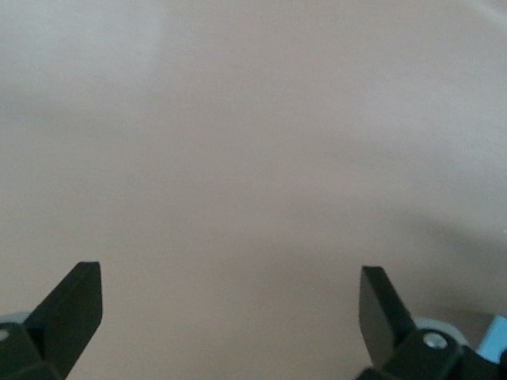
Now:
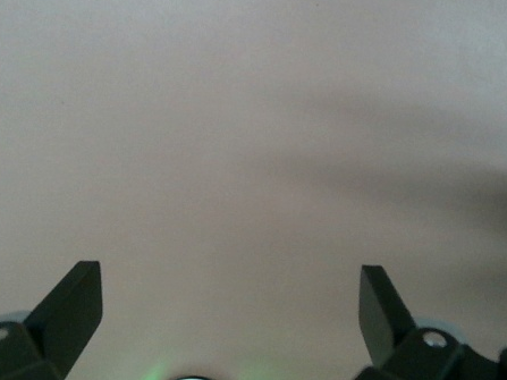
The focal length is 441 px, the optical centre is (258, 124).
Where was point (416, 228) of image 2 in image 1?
[209, 338]
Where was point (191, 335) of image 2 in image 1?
out of view
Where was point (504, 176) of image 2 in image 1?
[310, 283]
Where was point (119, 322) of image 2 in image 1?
out of view
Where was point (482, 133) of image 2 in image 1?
[284, 232]
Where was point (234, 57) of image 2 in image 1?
[4, 125]
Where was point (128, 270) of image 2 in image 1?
out of view
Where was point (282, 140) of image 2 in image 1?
[56, 223]
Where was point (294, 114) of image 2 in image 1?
[69, 194]
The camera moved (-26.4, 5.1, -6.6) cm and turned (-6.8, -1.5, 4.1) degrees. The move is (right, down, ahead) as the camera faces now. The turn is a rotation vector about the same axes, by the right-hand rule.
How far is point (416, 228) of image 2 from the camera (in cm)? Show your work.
Same point in image 1: (209, 338)
Lens distortion: small
Without the rotation = (209, 338) rotated by (6.8, 1.5, -4.1) degrees = (236, 279)
Parallax in x = 236 − 416 = -180 px
Pixels from centre = 236 − 258 = -22 px
Depth = (focal length × move right − pixels from centre × move ahead) / parallax = (441 × (-26.4) − (-22) × (-6.6)) / (-180) = (-11642.4 − 145.2) / (-180) = -11787.6 / (-180) = 65.5 cm
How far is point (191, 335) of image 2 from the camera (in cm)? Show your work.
Same point in image 1: out of view, so can't triangulate
Estimated depth ≈ 69.0 cm
